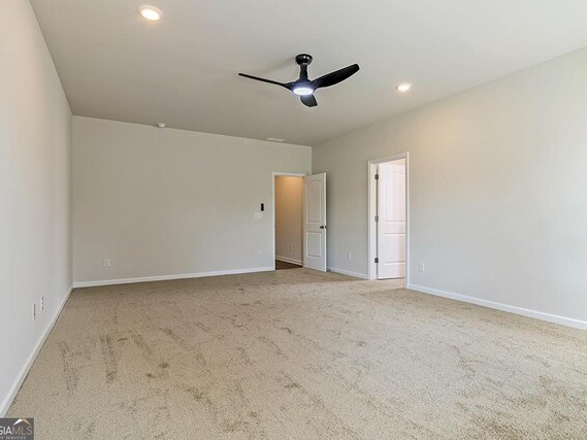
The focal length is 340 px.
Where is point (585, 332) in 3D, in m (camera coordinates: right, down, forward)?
(2.74, 1.06, 3.11)

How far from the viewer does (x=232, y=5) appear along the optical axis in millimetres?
2559

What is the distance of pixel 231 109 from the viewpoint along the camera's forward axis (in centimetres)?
494

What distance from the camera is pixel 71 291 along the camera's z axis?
4.96m

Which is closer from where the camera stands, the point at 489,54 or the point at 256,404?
the point at 256,404

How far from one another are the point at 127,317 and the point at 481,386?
3.38 metres

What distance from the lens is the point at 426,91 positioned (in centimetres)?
424

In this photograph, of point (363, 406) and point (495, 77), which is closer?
point (363, 406)

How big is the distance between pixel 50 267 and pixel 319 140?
5.07 metres

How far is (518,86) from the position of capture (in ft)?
12.1

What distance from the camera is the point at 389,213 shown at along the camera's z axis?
595 centimetres

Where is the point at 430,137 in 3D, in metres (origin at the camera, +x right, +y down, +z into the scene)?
(1.94, -1.17, 4.72)

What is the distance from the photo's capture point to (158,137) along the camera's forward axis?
19.3ft

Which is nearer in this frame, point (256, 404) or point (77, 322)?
point (256, 404)

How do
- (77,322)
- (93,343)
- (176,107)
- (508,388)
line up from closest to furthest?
(508,388), (93,343), (77,322), (176,107)

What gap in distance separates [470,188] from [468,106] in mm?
1029

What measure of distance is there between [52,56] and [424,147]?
4549mm

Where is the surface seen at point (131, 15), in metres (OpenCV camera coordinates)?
(-1.29, -1.63, 2.69)

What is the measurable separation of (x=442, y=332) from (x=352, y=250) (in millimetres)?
3188

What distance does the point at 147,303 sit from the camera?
14.1 ft

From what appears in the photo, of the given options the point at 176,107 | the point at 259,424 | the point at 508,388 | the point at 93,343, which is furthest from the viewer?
the point at 176,107

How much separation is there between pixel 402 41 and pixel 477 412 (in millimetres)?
2962

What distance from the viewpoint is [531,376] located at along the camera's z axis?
2.25 meters
